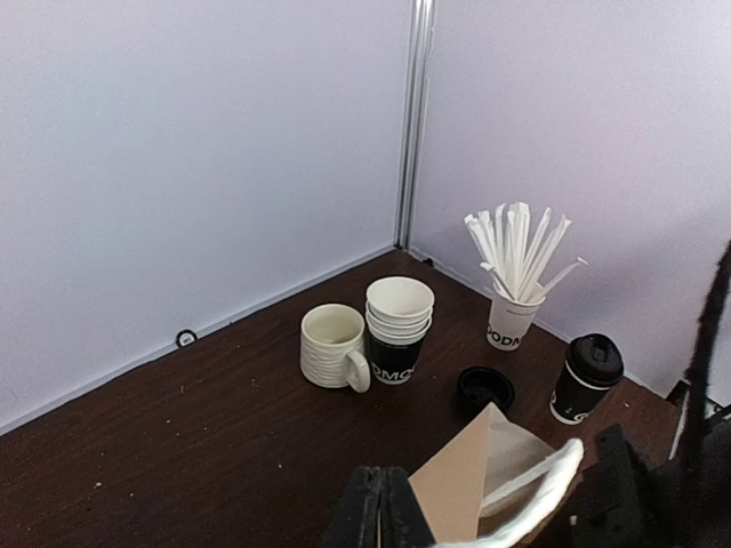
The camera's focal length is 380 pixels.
Question: Measure the straight-line distance from the point at (407, 251) to the point at (535, 95). Report lengths in meters.
Answer: 0.488 m

Question: How far from the camera would you say the point at (444, 66) is in meters?
Answer: 0.687 m

Question: distance from the point at (347, 216) to the point at (81, 433) in meters?
Answer: 0.640 m

